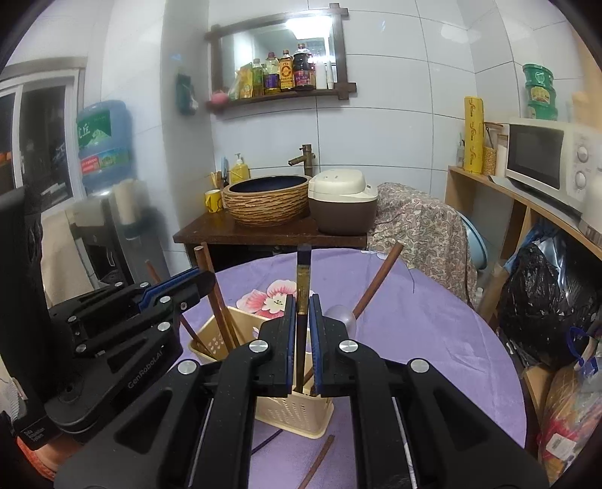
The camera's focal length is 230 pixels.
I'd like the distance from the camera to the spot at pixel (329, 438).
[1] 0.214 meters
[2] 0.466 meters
[1]
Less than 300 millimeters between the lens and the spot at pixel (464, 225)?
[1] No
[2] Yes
[1]
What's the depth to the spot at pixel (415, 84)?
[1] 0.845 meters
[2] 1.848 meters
[1]
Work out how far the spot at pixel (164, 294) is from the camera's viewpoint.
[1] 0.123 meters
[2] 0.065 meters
[1]
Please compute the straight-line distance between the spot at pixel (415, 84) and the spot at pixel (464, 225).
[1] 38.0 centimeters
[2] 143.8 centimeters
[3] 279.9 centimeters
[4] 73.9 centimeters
[4]
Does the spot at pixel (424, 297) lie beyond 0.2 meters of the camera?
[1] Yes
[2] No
[1]
